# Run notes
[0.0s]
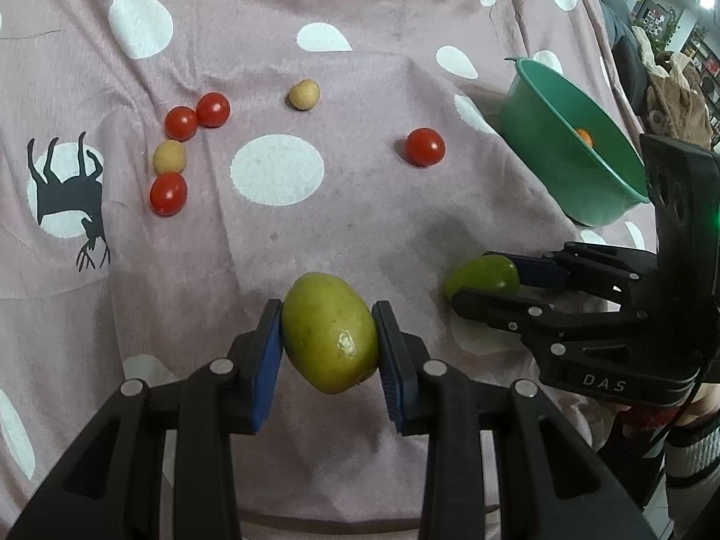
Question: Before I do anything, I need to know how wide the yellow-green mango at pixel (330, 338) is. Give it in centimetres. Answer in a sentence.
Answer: I'd estimate 3.2 cm.

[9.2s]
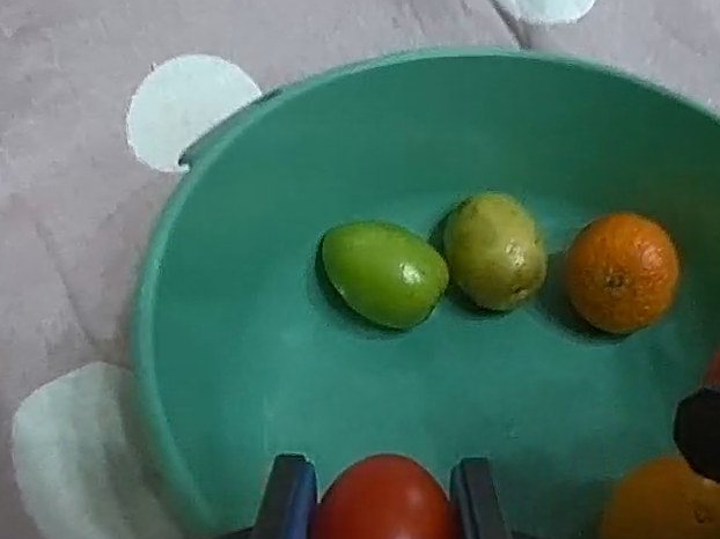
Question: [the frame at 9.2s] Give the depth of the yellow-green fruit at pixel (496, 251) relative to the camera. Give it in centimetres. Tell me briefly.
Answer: Roughly 23.9 cm.

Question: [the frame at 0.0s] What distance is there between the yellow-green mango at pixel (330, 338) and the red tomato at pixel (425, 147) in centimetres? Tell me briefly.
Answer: Best guess: 17.7 cm.

